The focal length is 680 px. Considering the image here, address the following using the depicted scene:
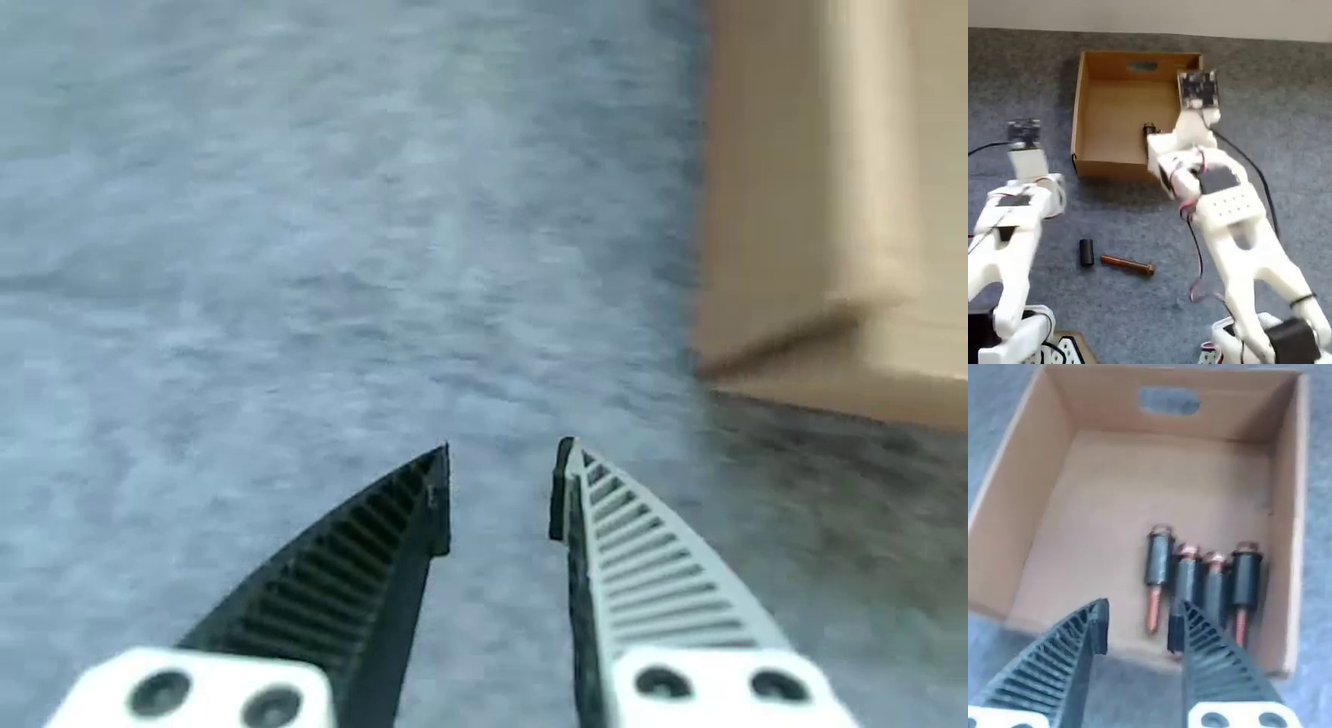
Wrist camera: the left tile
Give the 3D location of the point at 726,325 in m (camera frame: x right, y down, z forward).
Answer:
(0.044, -0.007, 0.125)

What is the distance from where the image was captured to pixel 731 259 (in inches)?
4.91

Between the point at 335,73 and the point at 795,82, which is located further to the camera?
the point at 335,73

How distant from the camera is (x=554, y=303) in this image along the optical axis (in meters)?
0.14

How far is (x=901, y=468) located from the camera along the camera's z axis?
14.1 centimetres

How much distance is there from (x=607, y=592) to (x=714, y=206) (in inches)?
3.37

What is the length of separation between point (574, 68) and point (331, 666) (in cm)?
13.0

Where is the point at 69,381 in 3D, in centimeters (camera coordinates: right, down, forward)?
(-8.6, 0.4, 14.2)

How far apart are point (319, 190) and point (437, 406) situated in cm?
5.4

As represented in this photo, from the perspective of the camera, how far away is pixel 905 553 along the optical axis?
0.456ft

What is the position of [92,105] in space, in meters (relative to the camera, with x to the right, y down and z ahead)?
(-0.086, -0.057, 0.151)

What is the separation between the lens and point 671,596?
0.09 metres

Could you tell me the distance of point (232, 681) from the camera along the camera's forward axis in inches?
2.84

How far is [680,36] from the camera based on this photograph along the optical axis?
0.15m

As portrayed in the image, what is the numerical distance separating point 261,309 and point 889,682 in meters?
0.15

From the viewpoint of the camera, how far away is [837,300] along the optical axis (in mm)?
84

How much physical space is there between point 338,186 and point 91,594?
0.10 m

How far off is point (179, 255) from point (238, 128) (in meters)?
0.03

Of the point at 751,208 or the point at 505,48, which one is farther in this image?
the point at 505,48

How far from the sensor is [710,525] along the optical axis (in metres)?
0.14

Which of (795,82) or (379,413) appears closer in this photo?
(795,82)
